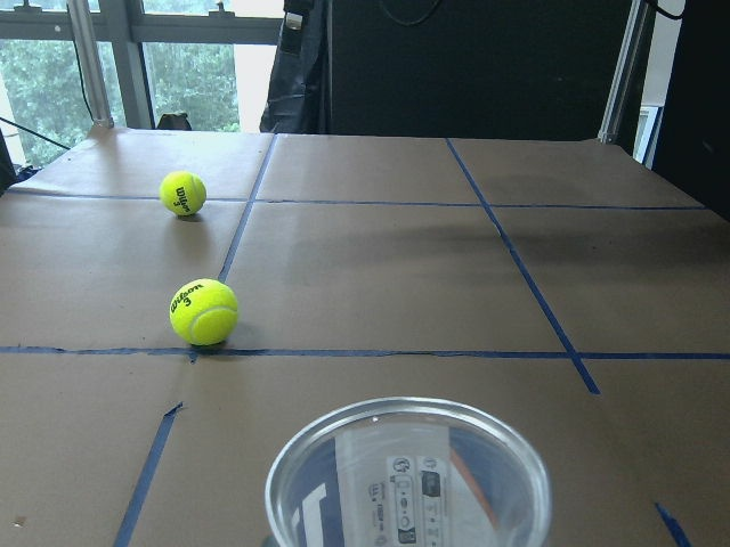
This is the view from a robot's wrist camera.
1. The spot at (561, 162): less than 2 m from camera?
yes
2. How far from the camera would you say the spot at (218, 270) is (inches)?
27.2 in
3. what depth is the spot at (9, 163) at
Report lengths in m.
1.005 m
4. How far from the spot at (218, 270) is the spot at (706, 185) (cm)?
94.6 cm
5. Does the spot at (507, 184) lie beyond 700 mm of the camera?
yes
